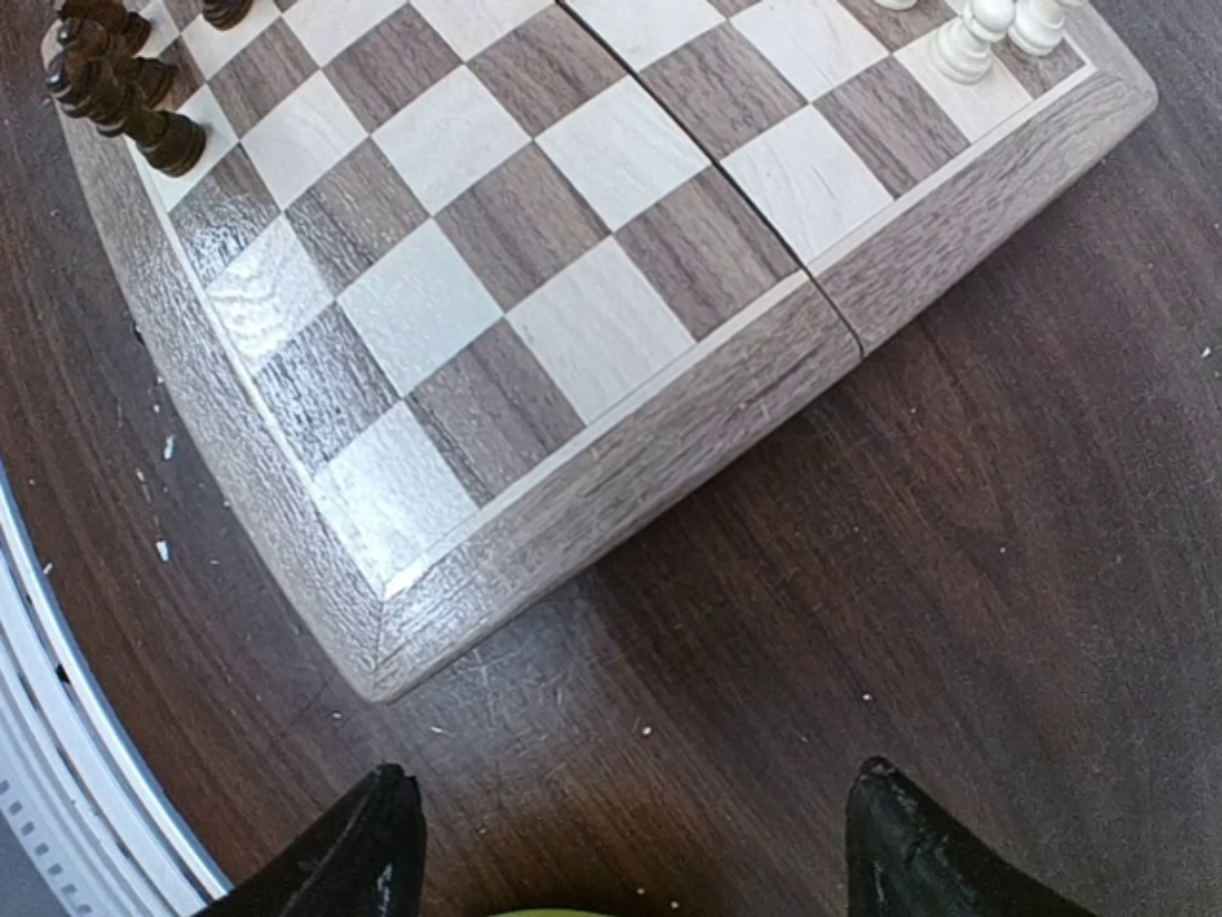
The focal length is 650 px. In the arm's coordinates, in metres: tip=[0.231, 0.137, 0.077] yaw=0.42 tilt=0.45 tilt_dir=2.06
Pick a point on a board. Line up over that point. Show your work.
Board: at (493, 268)
Spot straight below the gripper: (639, 672)
Offset right in the picture ≈ -0.029 m
Offset up in the picture ≈ 0.099 m
Picture right, in the arm's axes = (cos(yaw), sin(yaw)) = (cos(0.42), sin(0.42)) = (0.913, 0.408)
Picture up, in the arm's axes = (-sin(yaw), cos(yaw)) = (-0.408, 0.913)
Move = offset right * picture right + offset up * picture up = -0.029 * (0.913, 0.408) + 0.099 * (-0.408, 0.913) = (-0.067, 0.079) m
Target = tip + move = (0.231, 0.137) + (-0.067, 0.079) = (0.164, 0.216) m
Length of the move = sqrt((-0.067)^2 + 0.079^2) = 0.104 m
Lined up before the move (within 0.02 m)? 0.104 >= 0.02, so no
